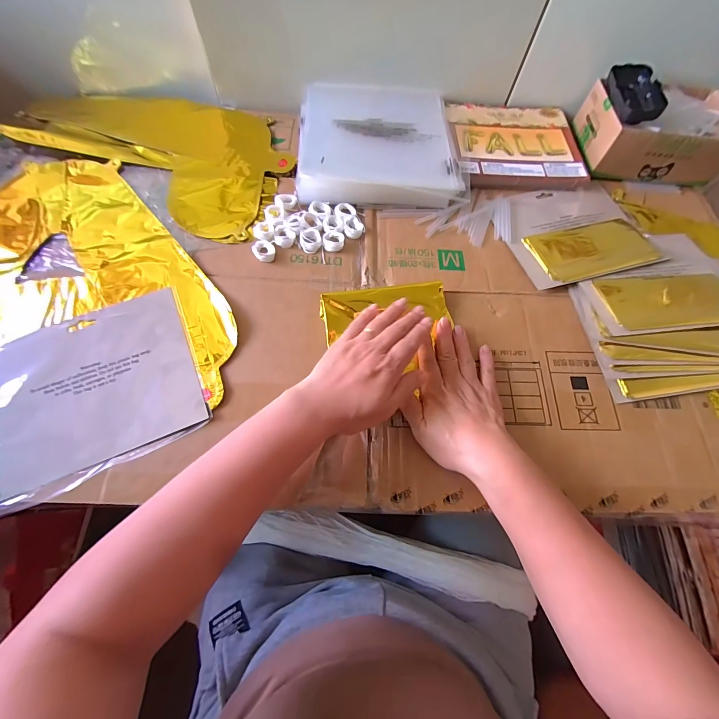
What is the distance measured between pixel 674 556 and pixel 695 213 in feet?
1.888

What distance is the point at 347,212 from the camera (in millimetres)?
459

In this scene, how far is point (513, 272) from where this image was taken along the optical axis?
1.413 ft

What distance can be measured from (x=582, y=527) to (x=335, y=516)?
12.92 inches

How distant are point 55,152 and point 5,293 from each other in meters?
0.238

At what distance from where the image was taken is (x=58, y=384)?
0.352 metres

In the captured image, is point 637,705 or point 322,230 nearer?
point 637,705

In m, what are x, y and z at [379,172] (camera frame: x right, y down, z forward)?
(0.026, -0.247, 0.451)

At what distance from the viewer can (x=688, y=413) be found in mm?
377

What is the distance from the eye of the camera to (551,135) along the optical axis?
0.531m

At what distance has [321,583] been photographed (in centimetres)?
41.5

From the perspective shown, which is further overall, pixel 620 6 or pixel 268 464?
pixel 620 6

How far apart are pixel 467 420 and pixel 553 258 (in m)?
0.263

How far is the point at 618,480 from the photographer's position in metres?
0.348

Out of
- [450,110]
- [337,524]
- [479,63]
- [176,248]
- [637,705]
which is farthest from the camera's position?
[479,63]

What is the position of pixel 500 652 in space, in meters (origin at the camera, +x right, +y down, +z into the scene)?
(0.173, 0.359, 0.420)

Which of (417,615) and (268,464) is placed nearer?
(268,464)

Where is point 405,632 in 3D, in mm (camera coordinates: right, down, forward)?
(47, 278, 348)

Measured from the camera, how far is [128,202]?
45.1cm

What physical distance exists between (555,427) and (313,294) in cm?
30.4

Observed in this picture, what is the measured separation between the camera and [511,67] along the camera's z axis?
594 millimetres

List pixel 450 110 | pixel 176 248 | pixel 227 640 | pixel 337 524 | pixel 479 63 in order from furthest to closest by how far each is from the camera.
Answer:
1. pixel 479 63
2. pixel 450 110
3. pixel 337 524
4. pixel 176 248
5. pixel 227 640

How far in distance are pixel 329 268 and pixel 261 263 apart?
0.278 ft
